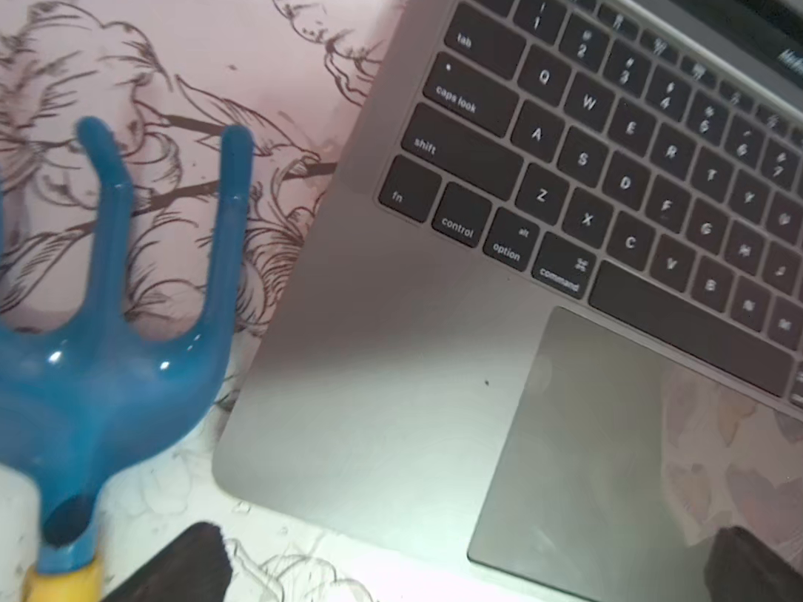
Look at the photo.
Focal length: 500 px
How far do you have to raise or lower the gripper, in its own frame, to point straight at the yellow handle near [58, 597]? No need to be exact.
4cm down
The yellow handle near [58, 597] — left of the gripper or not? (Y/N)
Y
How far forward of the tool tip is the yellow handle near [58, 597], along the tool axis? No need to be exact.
around 2cm
